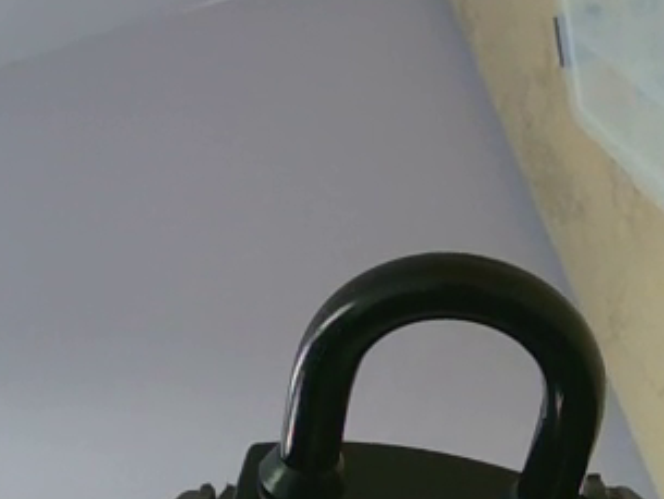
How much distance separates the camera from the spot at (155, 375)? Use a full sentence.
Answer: The distance from the camera to the spot at (155, 375) is 80.7 cm.
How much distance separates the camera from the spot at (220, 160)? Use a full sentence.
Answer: The distance from the camera to the spot at (220, 160) is 85.9 cm.
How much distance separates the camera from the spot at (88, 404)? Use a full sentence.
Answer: The distance from the camera to the spot at (88, 404) is 80.5 cm.
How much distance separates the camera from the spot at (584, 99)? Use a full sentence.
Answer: The distance from the camera to the spot at (584, 99) is 45.8 cm.
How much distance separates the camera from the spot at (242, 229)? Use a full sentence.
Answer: The distance from the camera to the spot at (242, 229) is 83.9 cm.
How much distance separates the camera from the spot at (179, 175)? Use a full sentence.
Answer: The distance from the camera to the spot at (179, 175) is 85.8 cm.
